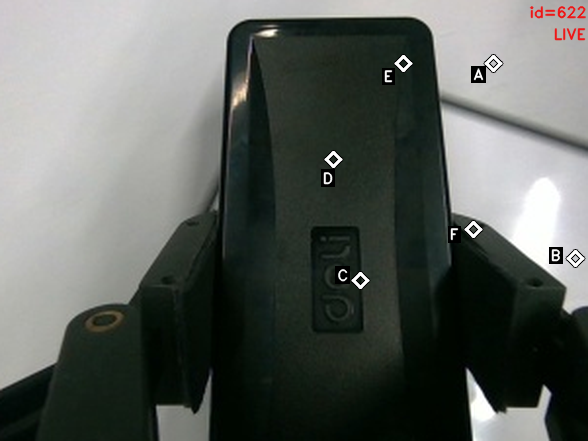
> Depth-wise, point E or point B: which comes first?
Point E.
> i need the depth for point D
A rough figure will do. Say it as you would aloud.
Eight centimetres.
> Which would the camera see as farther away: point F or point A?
Point A.
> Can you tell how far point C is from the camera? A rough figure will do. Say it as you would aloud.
Eight centimetres.
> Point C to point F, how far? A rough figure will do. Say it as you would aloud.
Three centimetres.
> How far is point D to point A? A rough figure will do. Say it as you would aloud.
Eight centimetres.
